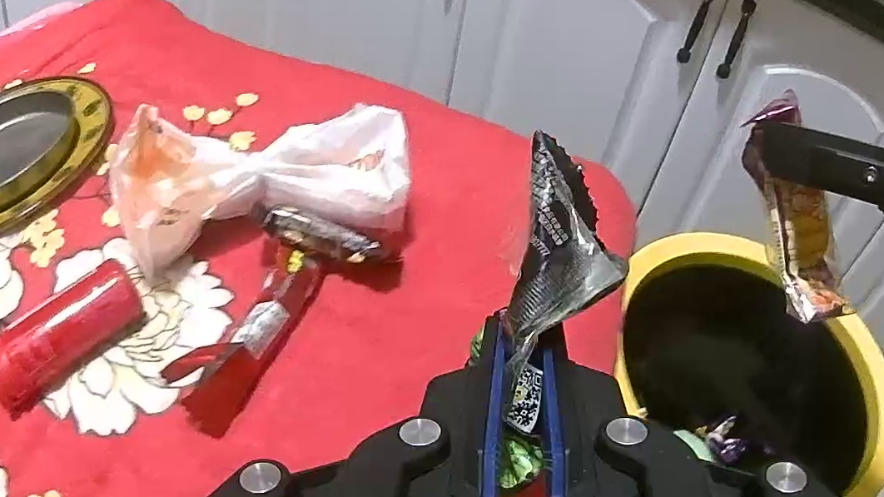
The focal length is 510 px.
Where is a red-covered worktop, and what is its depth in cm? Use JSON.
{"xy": [351, 366], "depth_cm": 21.0}
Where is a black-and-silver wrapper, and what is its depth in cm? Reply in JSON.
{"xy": [559, 250], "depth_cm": 10.8}
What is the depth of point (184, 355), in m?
0.175
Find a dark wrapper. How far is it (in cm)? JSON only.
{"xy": [318, 233], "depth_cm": 23.5}
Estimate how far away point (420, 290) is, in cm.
25.2
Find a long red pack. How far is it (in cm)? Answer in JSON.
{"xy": [251, 341], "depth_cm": 18.5}
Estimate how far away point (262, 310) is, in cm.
19.9
